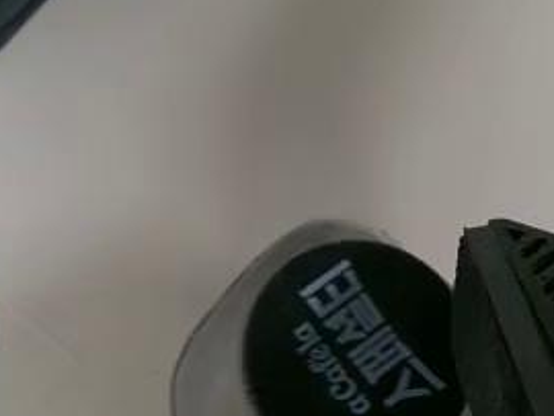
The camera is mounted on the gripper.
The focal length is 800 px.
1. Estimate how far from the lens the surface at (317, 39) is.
33.0cm
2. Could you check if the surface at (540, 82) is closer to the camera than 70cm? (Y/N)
Y
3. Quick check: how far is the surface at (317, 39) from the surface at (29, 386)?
17.5cm
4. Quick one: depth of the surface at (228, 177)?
31.3cm
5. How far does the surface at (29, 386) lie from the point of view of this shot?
29.1cm
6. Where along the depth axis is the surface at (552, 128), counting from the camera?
31.7cm
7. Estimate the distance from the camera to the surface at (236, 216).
30.9cm
